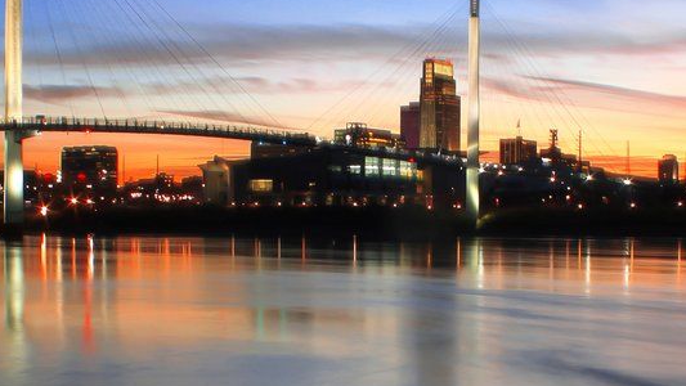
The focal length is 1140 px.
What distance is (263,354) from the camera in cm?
1631

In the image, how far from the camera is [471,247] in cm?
6485

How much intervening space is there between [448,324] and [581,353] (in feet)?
14.6

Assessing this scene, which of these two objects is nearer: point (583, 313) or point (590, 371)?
point (590, 371)

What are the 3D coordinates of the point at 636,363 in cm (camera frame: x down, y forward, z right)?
(232, 1522, 399)

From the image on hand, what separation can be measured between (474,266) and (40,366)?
29225 millimetres

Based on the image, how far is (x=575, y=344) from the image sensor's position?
1757cm

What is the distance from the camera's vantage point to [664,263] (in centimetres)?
4478

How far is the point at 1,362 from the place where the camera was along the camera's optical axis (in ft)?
51.0

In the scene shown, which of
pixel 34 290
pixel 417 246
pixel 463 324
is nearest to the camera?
pixel 463 324

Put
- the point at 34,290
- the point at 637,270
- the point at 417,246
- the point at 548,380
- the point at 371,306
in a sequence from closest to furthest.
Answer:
the point at 548,380, the point at 371,306, the point at 34,290, the point at 637,270, the point at 417,246

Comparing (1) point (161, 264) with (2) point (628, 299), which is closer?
(2) point (628, 299)

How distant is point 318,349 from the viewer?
16.8 metres

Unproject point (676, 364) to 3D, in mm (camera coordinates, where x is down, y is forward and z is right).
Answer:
(2315, 15041, 4487)

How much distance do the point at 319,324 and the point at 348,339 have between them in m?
2.32

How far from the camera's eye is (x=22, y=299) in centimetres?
2695

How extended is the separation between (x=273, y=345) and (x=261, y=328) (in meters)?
2.48

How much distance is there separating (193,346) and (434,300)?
33.2 feet

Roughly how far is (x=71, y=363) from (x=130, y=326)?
206 inches

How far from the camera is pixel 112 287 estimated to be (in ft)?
101

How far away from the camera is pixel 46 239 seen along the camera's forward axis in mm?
79875

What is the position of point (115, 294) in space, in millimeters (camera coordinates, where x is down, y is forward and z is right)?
(2516, 28520, -5646)

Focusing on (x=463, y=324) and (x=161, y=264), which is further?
(x=161, y=264)
